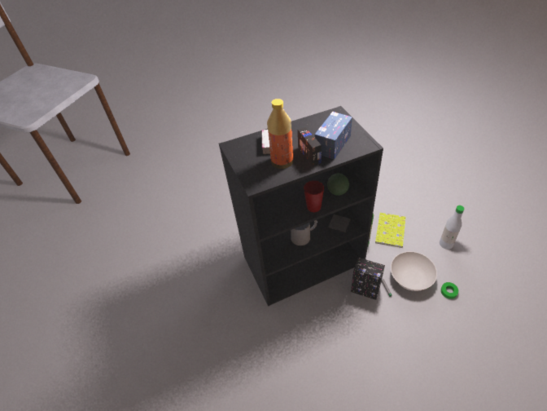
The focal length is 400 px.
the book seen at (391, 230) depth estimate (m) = 1.7
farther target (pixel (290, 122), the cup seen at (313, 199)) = cup seen at (313, 199)
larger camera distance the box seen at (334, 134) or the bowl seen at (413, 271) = bowl
